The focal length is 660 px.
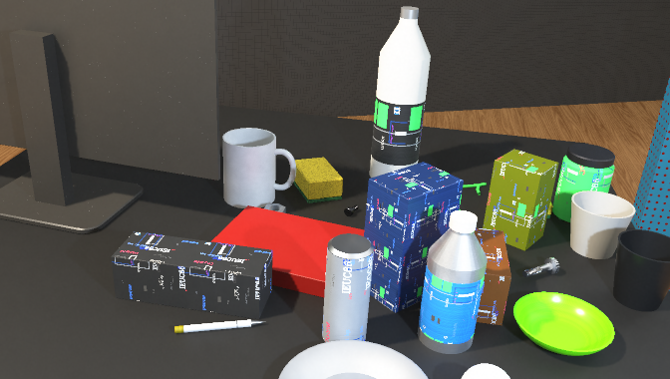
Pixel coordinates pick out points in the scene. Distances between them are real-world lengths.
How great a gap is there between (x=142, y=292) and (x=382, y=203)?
0.326m

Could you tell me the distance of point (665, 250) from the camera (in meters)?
0.904

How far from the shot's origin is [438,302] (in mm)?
762

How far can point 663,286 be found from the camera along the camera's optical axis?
2.834 feet

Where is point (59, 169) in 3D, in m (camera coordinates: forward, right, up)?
(1.010, -0.427, 0.032)

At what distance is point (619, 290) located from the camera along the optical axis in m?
0.897

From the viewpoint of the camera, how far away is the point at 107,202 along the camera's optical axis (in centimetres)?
105.8

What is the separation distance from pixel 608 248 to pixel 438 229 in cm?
32.0

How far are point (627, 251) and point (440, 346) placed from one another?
0.289 meters

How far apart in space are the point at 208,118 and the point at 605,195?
0.624 metres

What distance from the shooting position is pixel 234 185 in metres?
1.074

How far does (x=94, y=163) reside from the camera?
121.6 cm

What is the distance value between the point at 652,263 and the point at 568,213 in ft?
0.837

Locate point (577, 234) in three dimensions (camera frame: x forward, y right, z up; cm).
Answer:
(100.5, 37.0, -6.9)

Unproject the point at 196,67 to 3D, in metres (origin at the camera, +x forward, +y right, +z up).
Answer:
(0.910, -0.192, 0.170)

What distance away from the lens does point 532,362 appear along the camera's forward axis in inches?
30.75

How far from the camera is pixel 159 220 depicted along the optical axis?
1035 millimetres
